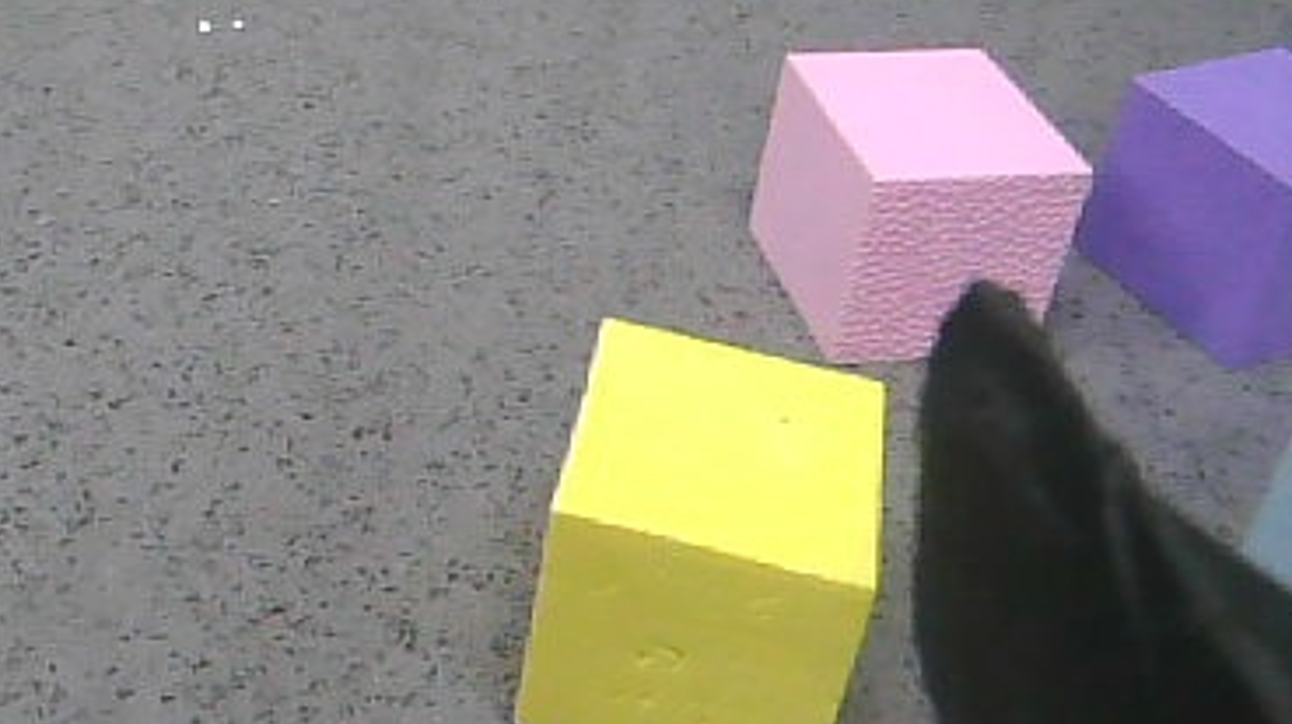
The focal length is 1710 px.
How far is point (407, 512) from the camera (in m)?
0.397
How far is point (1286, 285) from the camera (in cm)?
45.7
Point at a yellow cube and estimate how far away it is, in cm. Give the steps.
Location: (716, 515)
Opposite edges: (550, 514), (874, 604)
Apparent span = √((874 - 550)² + (604 - 514)²) = 336 px
Actual span ≈ 6.0 cm
Depth = focal length × actual span / apparent span = 1710 × 6.0 / 336 = 30.5 cm
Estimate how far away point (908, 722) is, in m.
0.359
